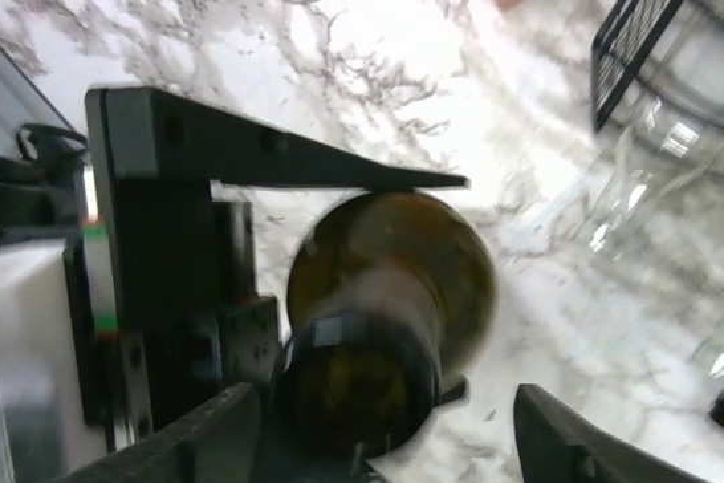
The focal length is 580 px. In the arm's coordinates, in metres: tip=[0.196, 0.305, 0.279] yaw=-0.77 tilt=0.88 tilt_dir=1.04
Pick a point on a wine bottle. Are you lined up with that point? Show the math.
Wine bottle: pixel (361, 324)
Spot straight below the gripper: (506, 337)
Gap right in the picture ≈ 0.002 m
Gap up in the picture ≈ 0.019 m
Picture right, in the arm's axes = (cos(yaw), sin(yaw)) = (cos(-0.77), sin(-0.77)) = (0.718, -0.696)
Picture up, in the arm's axes = (-sin(yaw), cos(yaw)) = (0.696, 0.718)
Move = gap right · picture right + gap up · picture up = 0.002 · (0.718, -0.696) + 0.019 · (0.696, 0.718) = (0.015, 0.012) m
Target = tip + move = (0.196, 0.305) + (0.015, 0.012) = (0.211, 0.317) m
Distance to move = √(0.015² + 0.012²) = 0.019 m
Lined up (within 0.02 m)? 0.019 < 0.02, so yes
